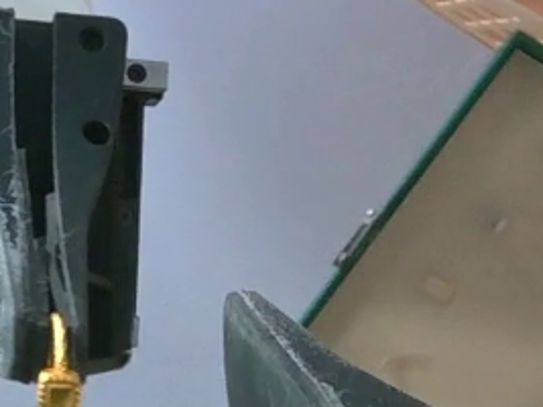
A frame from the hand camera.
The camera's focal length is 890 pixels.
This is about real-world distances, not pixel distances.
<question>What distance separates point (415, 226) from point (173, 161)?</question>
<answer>~356 millimeters</answer>
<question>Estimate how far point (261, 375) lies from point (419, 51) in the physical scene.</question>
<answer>~670 millimeters</answer>
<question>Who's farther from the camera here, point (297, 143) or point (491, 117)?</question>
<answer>point (297, 143)</answer>
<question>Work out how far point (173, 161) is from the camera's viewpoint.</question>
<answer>~747 millimeters</answer>
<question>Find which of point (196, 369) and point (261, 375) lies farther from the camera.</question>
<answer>point (196, 369)</answer>
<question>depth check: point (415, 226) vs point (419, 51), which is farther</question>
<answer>point (419, 51)</answer>
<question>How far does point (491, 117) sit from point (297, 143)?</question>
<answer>~348 millimeters</answer>
